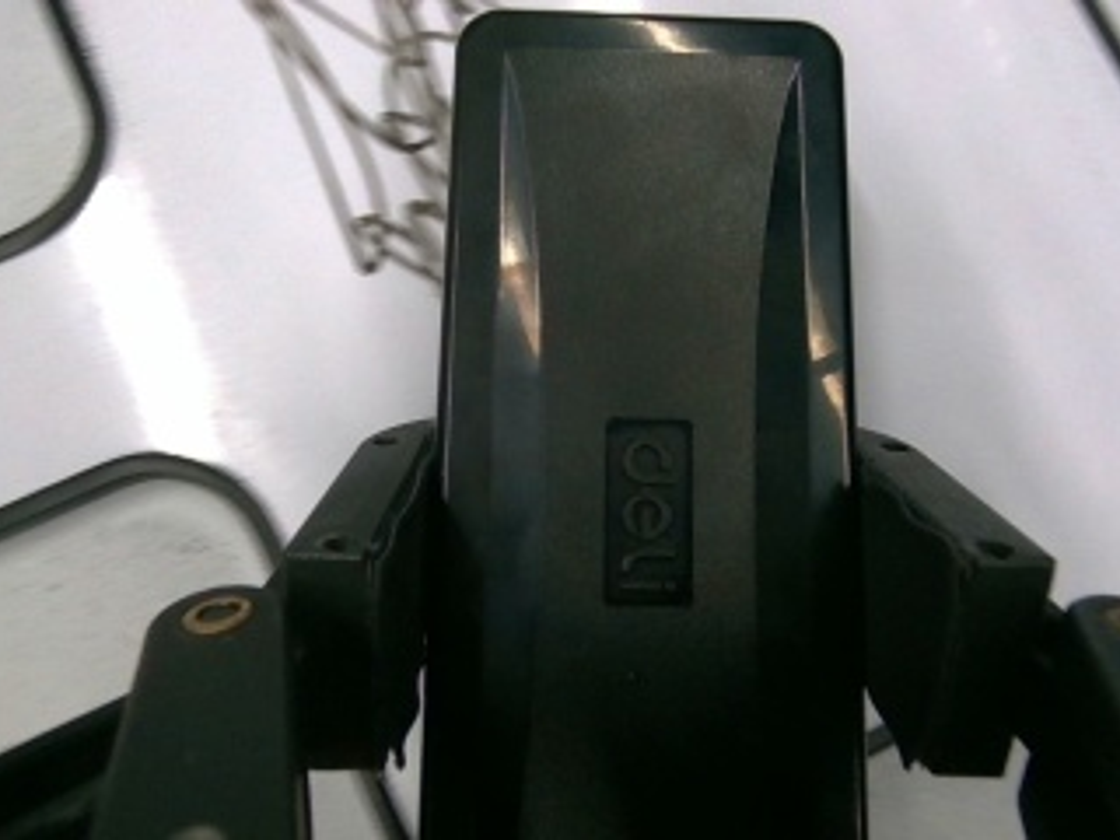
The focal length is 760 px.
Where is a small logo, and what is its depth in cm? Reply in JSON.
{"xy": [649, 446], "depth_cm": 7.7}
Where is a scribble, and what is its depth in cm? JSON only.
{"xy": [390, 134], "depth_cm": 12.1}
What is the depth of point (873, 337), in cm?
12.1
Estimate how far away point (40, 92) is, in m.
0.123
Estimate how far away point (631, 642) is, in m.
0.075
